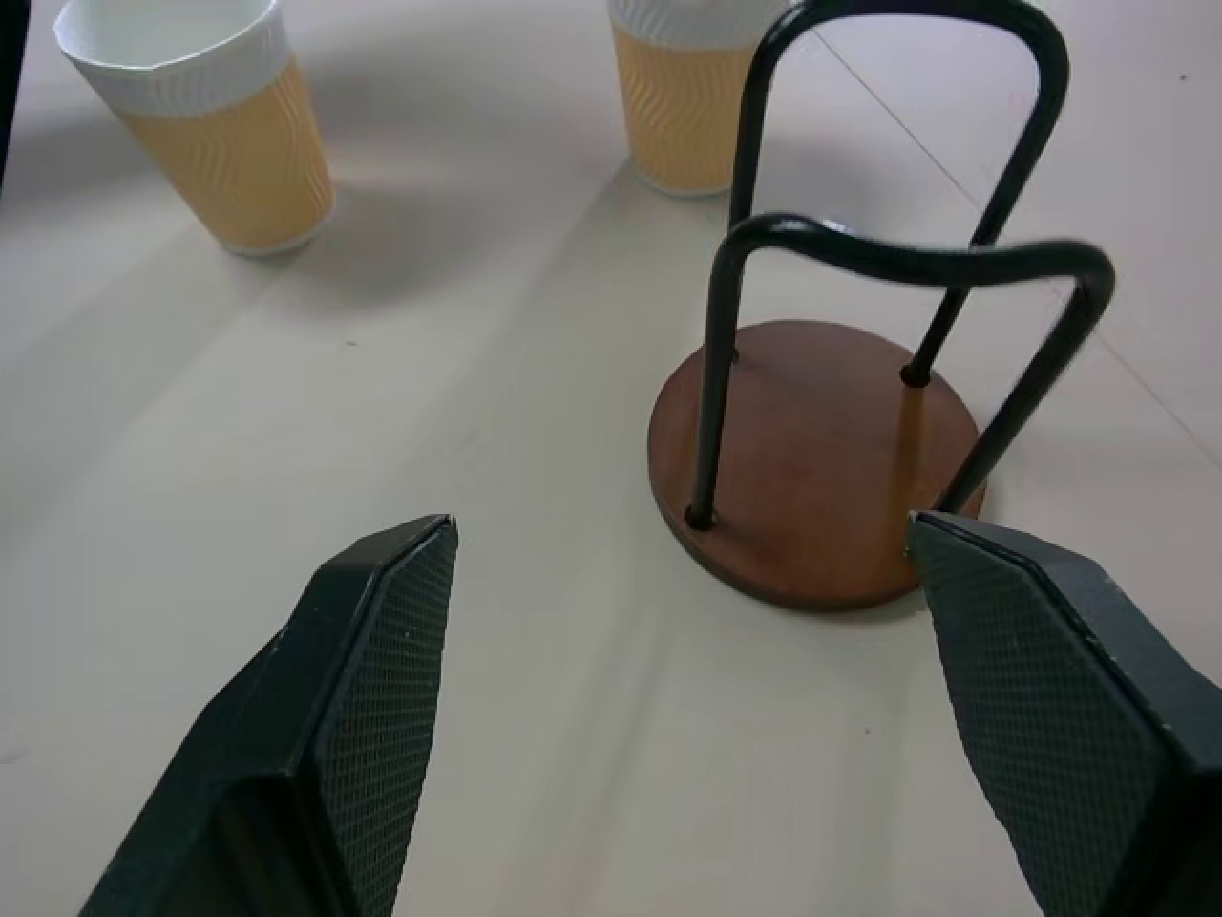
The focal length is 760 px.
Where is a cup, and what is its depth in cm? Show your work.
Position in the image: (201, 75)
Edges: (150, 152), (287, 39)
Size in pixels = √((287 - 150)² + (152 - 39)²) = 178 px
Physical size ≈ 6.4 cm
Distance = focal length · physical size / size in pixels = 760 · 6.4 / 178 = 27.3 cm
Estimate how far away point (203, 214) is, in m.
0.298
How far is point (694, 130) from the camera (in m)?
0.296
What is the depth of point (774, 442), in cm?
23.9
